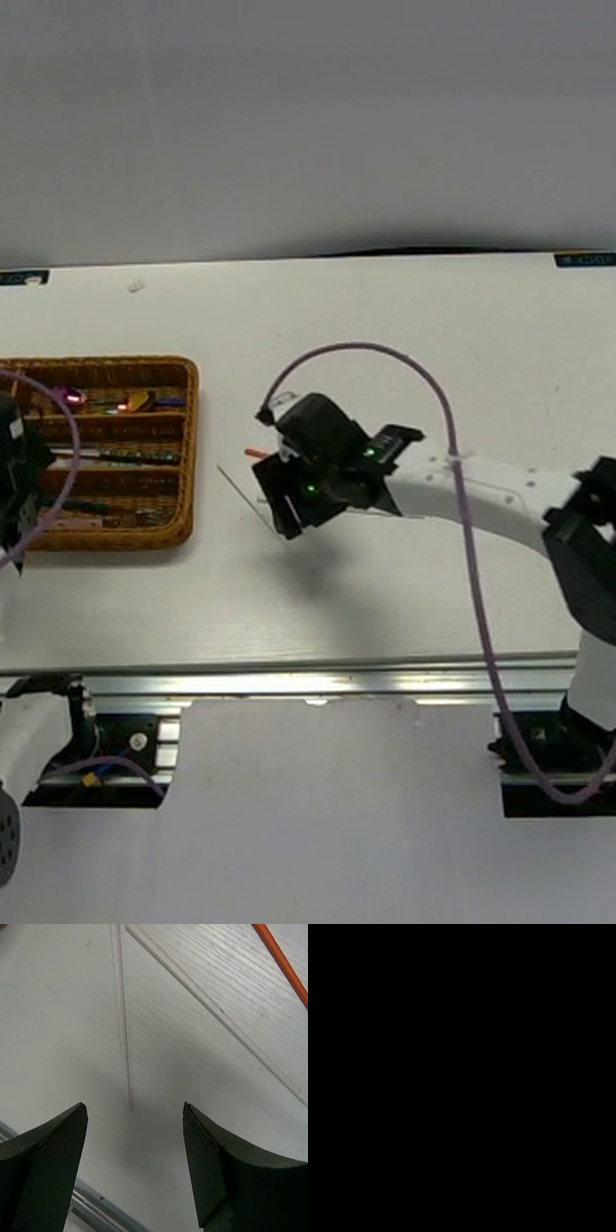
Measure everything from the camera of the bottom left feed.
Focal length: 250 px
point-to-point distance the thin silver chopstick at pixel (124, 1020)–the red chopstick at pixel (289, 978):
5.0 in
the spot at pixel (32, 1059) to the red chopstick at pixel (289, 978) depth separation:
2.3 in
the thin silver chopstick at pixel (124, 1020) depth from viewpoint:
8.3 in
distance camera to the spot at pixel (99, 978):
8.1 in
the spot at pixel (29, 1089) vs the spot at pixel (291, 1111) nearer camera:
The spot at pixel (291, 1111)
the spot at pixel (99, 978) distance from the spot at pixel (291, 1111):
7.4 in
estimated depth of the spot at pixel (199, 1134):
4.1 in
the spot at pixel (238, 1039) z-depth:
7.7 in
